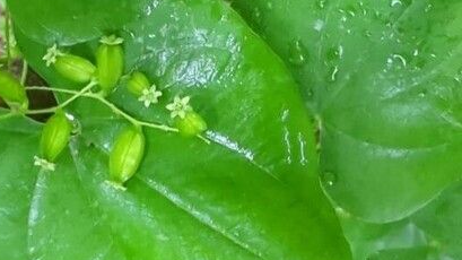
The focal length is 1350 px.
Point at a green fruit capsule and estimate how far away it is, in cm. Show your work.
Pixel: (127, 155)
Edge pixels: (116, 183), (137, 127)
Span in the image = √((137 − 116)² + (183 − 127)²) = 60 px
Actual span ≈ 1.2 cm
Depth = focal length × actual span ÷ span in the image = 1350 × 1.2 ÷ 60 = 27.0 cm
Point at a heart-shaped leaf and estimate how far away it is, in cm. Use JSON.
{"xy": [162, 225], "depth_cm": 27.6}
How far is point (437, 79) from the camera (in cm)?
28.5
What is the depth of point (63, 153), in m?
0.291
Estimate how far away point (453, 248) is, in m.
0.330
